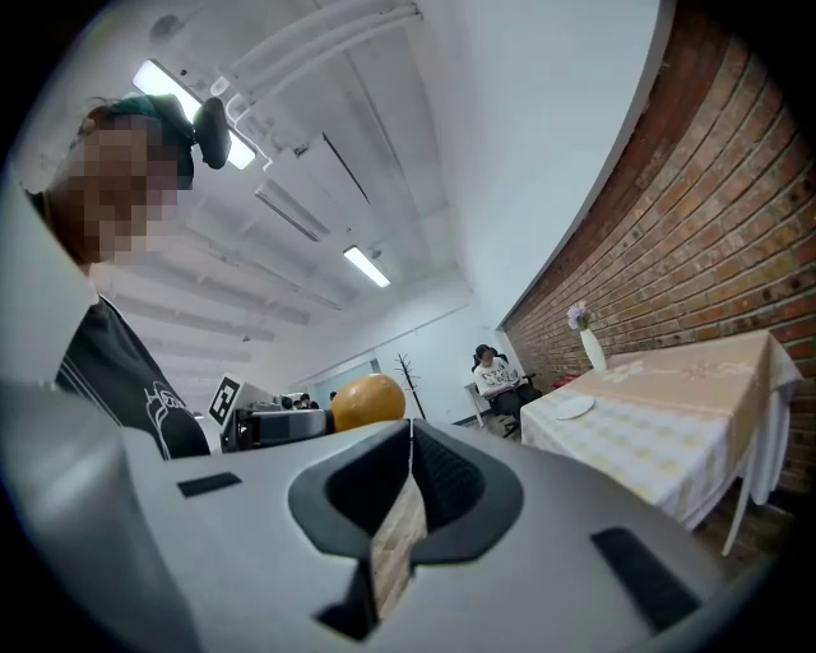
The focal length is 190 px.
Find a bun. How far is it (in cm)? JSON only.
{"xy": [369, 401], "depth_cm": 15.2}
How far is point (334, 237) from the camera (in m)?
2.593
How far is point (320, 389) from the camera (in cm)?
472.4
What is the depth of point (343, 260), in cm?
315.8
